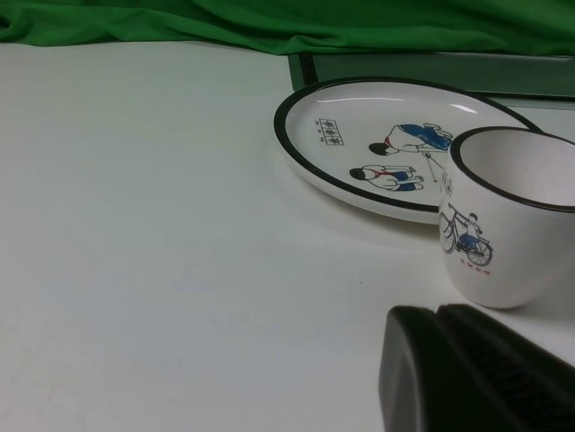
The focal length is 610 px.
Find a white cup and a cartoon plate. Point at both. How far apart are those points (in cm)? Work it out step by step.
White cup: pixel (535, 243), depth ≈ 27.5 cm
Cartoon plate: pixel (365, 129), depth ≈ 47.1 cm
Gap in the image plane ≈ 7.5 cm
Depth gap = 47.1 - 27.5 = 19.6 cm
Distance = sqrt(gap in the image plane^2 + depth gap^2) = sqrt(7.5^2 + 19.6^2) = 21.0 cm
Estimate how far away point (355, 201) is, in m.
0.371
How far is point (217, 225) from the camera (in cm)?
37.7
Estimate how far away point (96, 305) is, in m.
0.318
